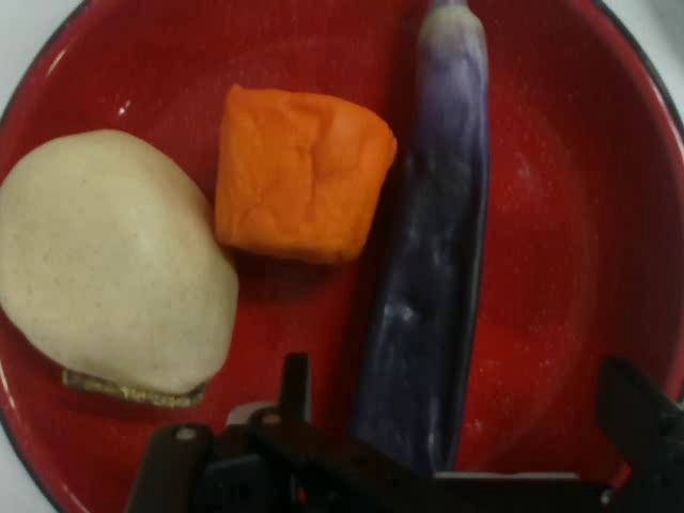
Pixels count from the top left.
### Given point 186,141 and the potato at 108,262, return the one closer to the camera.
the potato at 108,262

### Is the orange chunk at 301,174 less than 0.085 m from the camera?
no

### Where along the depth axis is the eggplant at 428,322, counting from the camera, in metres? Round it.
0.21 m

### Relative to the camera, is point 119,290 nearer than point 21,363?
yes

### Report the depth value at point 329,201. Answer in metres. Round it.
0.20 m

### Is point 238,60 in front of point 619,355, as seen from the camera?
no

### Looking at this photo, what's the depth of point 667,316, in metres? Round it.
0.21 m

